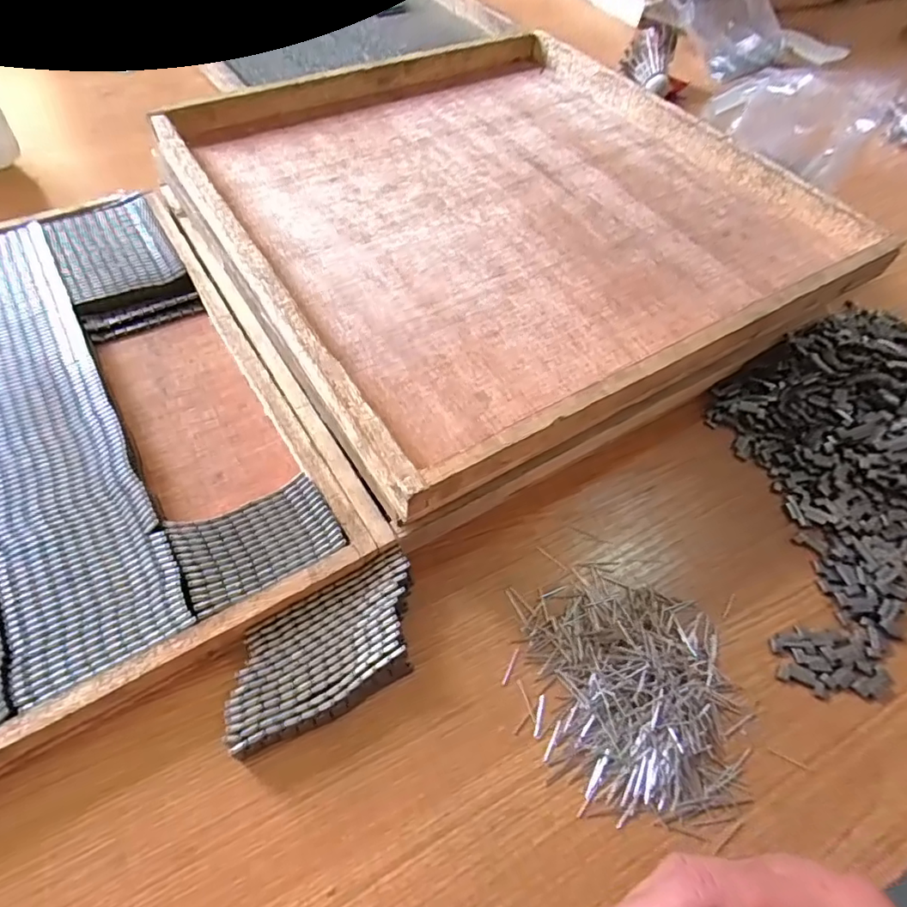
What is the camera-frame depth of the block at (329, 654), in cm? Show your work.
Edges: (400, 550), (232, 756)
Actual size across the line of sight ≈ 13.6 cm
Size in the image = √((400 − 232)² + (756 − 550)²) = 266 px
Focal length ≈ 540 px
Distance from the camera = focal length × actual size / size in the image = 540 × 13.6 / 266 = 27.6 cm
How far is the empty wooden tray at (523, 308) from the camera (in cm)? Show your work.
Edges: (384, 511), (878, 227)
Actual size across the line of sight ≈ 42.3 cm
Size in the image = √((878 − 384)² + (511 − 227)²) = 570 px
Distance from the camera = focal length × actual size / size in the image = 540 × 42.3 / 570 = 40.1 cm
